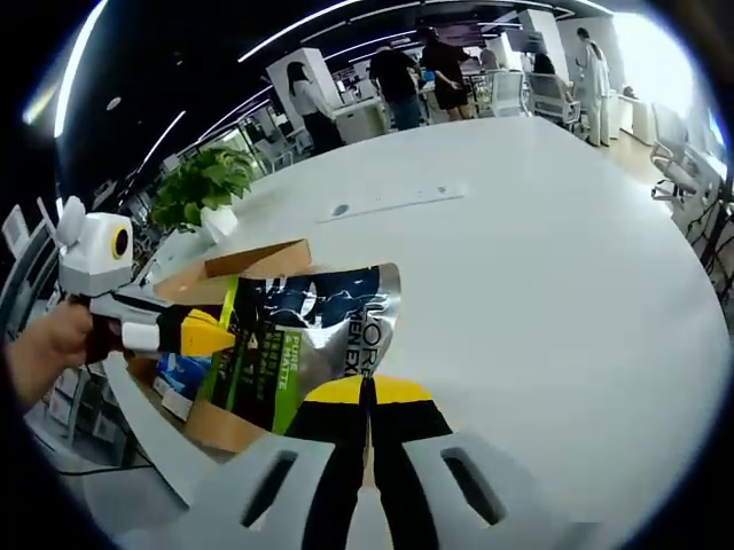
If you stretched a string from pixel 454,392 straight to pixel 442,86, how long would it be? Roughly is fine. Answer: 2646 millimeters
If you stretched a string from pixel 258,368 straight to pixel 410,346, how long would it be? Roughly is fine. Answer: 146 millimeters
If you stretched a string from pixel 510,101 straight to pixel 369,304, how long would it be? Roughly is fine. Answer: 2546 millimeters
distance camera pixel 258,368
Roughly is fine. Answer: 152 millimeters
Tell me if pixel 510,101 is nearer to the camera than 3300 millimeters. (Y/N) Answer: Y
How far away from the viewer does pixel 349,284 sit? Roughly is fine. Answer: 159 millimeters
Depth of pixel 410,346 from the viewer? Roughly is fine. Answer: 233 millimeters
